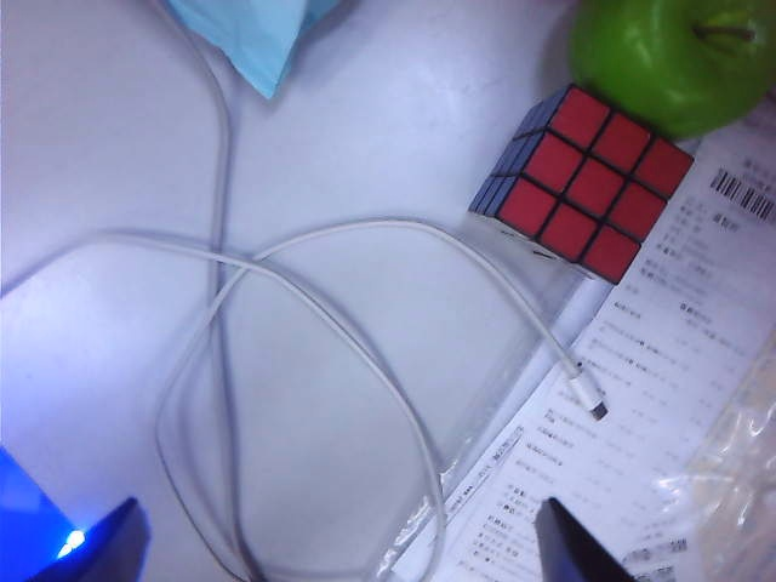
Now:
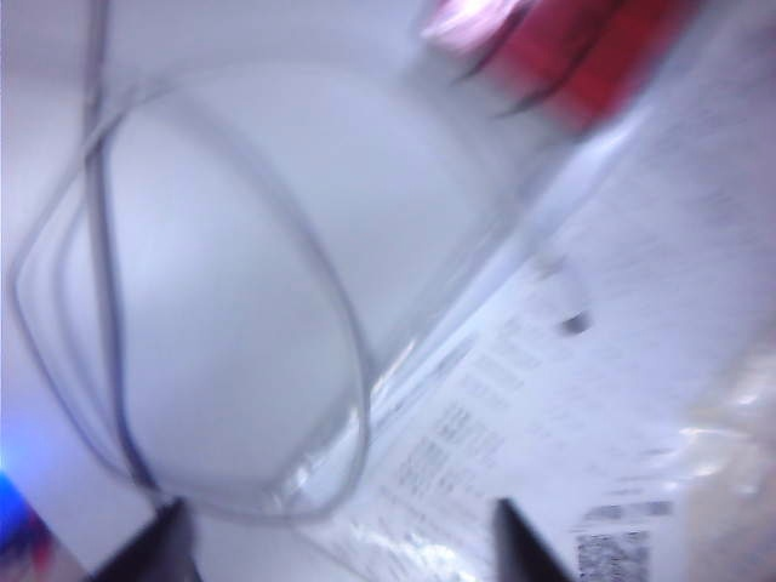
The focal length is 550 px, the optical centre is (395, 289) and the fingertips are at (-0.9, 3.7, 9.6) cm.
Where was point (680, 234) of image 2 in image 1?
[662, 339]
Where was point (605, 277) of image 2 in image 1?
[612, 375]
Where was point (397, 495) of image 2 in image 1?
[473, 565]
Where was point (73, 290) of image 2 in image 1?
[196, 427]
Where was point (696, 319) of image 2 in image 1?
[682, 399]
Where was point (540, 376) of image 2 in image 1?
[573, 456]
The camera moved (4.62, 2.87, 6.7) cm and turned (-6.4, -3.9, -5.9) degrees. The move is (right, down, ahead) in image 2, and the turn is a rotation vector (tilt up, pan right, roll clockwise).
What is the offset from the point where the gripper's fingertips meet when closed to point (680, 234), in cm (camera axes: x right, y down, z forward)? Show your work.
Match in image 1: (662, 339)
Lens distortion: small
Corrected for the turn = (662, 339) rotated by (6.4, 3.9, 5.9) degrees = (704, 308)
Shift in y = 308 − 234 = 74 px
Pixels from centre = 308 − 289 = 19 px
Depth = (focal length × move down − pixels from centre × move ahead) ÷ shift = (550 × 2.87 − 19 × 6.7) ÷ 74 = (1578.5 − 127.3) ÷ 74 = 1451.2 ÷ 74 = 19.6 cm
Right of the camera = (x − centre x) × depth ÷ focal length = (680 − 395) × 19.6 ÷ 550 = 10.2 cm
Down from the camera = (y − centre y) × depth ÷ focal length = (234 − 289) × 19.6 ÷ 550 = -2.0 cm
From the fingertips = (right, down, depth) − fingertips = (10.2, -2.0, 19.6) − (-0.9, 3.7, 9.6) = (11.1, -5.7, 10.0) cm
Would the fingertips close on that exact spot? no
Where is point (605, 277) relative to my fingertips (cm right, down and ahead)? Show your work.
Match in image 1: (612, 375)
Lens distortion: small
Corrected for the turn = (612, 375) rotated by (6.4, 3.9, 5.9) degrees = (646, 339)
Shift in y = 339 − 277 = 62 px
Pixels from centre = 339 − 289 = 50 px
Depth = (focal length × move down − pixels from centre × move ahead) ÷ shift = (550 × 2.87 − 50 × 6.7) ÷ 62 = (1578.5 − 335) ÷ 62 = 1243.5 ÷ 62 = 20.1 cm
Right of the camera = (x − centre x) × depth ÷ focal length = (605 − 395) × 20.1 ÷ 550 = 7.7 cm
Down from the camera = (y − centre y) × depth ÷ focal length = (277 − 289) × 20.1 ÷ 550 = -0.4 cm
From the fingertips = (right, down, depth) − fingertips = (7.7, -0.4, 20.1) − (-0.9, 3.7, 9.6) = (8.6, -4.1, 10.5) cm
Would the fingertips close on that exact spot? no
